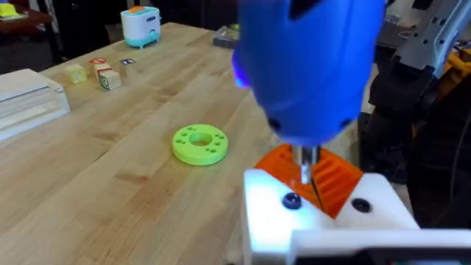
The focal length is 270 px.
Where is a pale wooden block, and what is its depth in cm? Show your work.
Pixel: (76, 71)
Endpoints: (73, 64), (78, 82)
Size in pixels = √((78 - 73)² + (82 - 64)²) = 19 px
Physical size ≈ 3.9 cm
Distance from the camera = focal length · physical size / size in pixels = 270 · 3.9 / 19 = 55.4 cm
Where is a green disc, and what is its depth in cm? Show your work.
Pixel: (200, 142)
Endpoints: (172, 145), (227, 145)
Size in pixels = 227 - 172 = 55 px
Physical size ≈ 8.6 cm
Distance from the camera = focal length · physical size / size in pixels = 270 · 8.6 / 55 = 42.2 cm
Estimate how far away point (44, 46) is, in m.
2.792
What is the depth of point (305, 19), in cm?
7.6
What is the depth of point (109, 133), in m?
0.448
